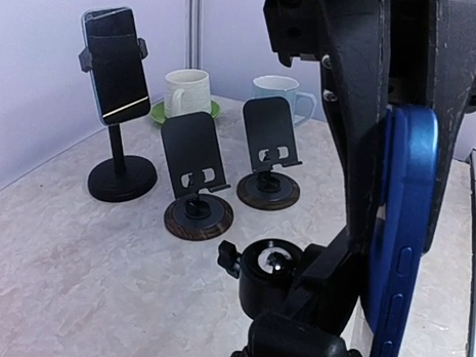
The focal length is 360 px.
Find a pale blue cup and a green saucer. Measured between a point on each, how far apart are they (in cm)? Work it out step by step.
Pale blue cup: pixel (267, 87), depth ~ 63.1 cm
Green saucer: pixel (159, 106), depth ~ 74.0 cm
Gap across the image ~ 24.5 cm
Depth gap = 74.0 - 63.1 = 10.9 cm
Total distance = sqrt(gap across the image**2 + depth gap**2) = sqrt(24.5**2 + 10.9**2) = 26.8 cm
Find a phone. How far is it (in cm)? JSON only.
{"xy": [113, 46], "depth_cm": 37.9}
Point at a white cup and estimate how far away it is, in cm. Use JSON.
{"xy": [188, 85], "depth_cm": 66.1}
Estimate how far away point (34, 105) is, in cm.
51.6
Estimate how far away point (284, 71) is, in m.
0.838
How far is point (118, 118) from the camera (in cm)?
40.5
